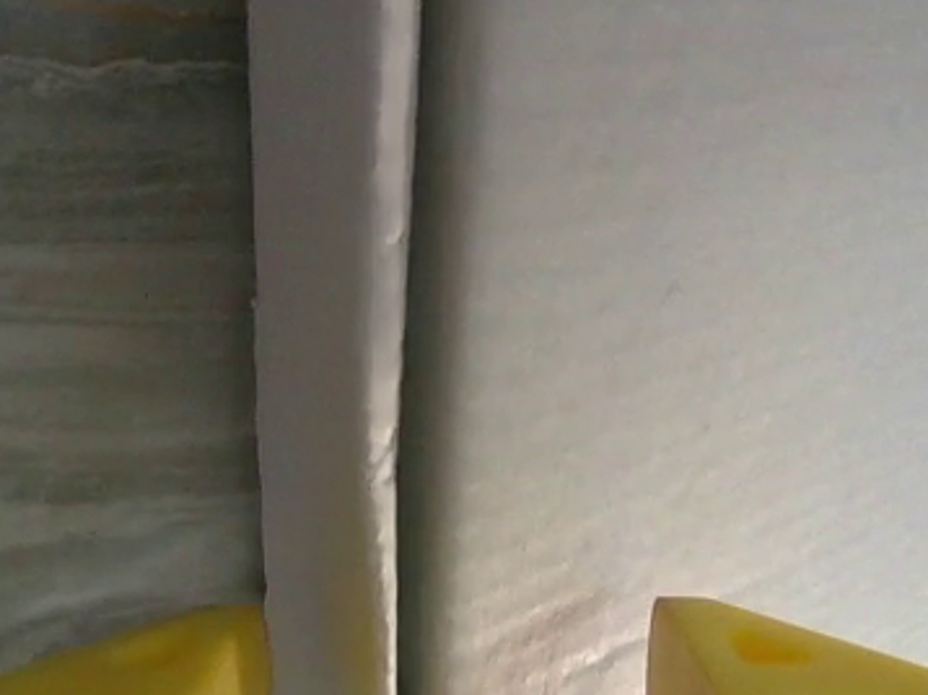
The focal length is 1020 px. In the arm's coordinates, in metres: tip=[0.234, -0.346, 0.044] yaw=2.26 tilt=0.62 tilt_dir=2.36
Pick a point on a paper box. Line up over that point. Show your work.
Paper box: pixel (823, 213)
Where the gripper would land: (454, 656)
Gap right in the image ≈ 0.041 m
Gap up in the image ≈ 0.035 m
Image right, in the arm's axes = (cos(yaw), sin(yaw)) = (cos(2.26), sin(2.26)) = (-0.636, 0.772)
Image up, in the arm's axes = (-sin(yaw), cos(yaw)) = (-0.772, -0.636)
Move = gap right × image right + gap up × image up = 0.041 × (-0.636, 0.772) + 0.035 × (-0.772, -0.636) = (-0.053, 0.009) m
Goal = tip + move = (0.234, -0.346) + (-0.053, 0.009) = (0.181, -0.337) m
Distance to move = √((-0.053)² + 0.009²) = 0.054 m
Lined up already (within 0.02 m)? 0.054 ≥ 0.02, so no
